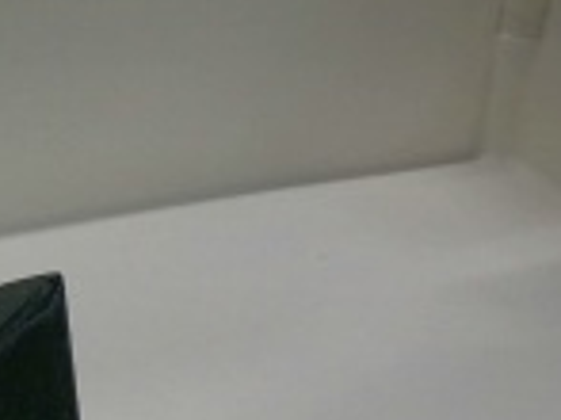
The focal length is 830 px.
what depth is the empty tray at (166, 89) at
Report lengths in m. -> 0.305 meters.
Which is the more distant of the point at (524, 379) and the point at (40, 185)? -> The point at (40, 185).
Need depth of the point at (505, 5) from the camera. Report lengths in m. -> 0.353 meters.
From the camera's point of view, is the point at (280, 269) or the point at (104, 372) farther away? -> The point at (280, 269).
